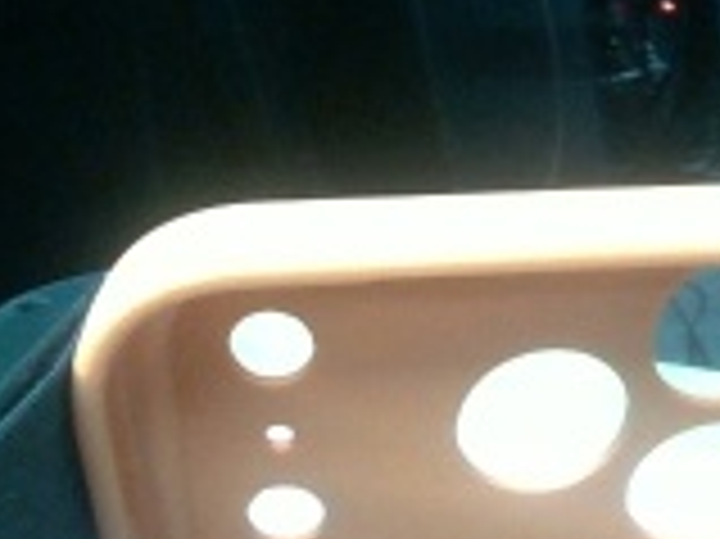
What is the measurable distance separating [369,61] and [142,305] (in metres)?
1.492

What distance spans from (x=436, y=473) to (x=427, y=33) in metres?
1.536

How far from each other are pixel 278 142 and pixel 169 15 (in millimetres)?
250

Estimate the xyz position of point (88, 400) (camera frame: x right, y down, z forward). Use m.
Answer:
(-0.021, 0.010, 0.078)

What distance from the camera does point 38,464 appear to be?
0.077 metres

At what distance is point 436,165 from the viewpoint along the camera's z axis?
1.596 metres

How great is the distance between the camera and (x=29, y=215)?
1299 millimetres

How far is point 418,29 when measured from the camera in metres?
1.464

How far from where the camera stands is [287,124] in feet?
5.187

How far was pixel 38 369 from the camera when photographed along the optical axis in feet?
0.261

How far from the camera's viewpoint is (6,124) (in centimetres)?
125.7

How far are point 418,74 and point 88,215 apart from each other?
0.533 metres

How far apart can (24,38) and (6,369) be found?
4.238 feet

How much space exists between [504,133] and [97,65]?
25.64 inches

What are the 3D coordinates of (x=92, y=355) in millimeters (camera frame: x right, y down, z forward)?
(-21, 7, 77)

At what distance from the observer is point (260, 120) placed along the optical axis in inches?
60.48

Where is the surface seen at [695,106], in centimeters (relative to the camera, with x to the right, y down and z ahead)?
(66.4, -32.2, 191.7)

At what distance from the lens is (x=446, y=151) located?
1.564 m
